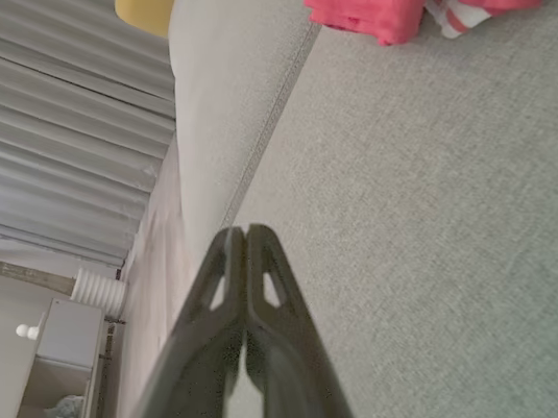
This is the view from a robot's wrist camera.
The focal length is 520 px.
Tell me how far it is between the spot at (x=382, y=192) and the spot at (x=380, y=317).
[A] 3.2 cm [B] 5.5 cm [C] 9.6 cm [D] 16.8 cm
[B]
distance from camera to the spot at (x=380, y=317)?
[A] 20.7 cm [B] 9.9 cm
[A]
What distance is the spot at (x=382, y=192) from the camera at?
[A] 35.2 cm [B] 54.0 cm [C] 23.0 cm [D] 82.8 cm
[C]
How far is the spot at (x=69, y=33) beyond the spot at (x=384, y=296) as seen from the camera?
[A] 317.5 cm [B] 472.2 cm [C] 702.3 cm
[A]
